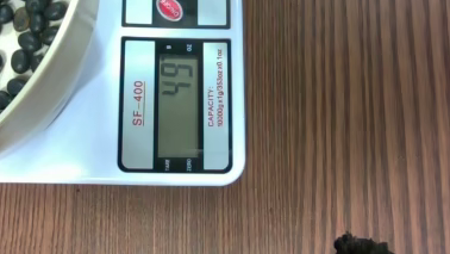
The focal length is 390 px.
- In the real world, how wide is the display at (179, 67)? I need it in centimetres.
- 2.0 cm
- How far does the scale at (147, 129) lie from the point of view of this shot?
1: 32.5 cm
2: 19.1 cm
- 2
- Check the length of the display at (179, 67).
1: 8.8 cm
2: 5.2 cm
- 2
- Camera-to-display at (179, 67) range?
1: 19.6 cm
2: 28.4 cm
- 1
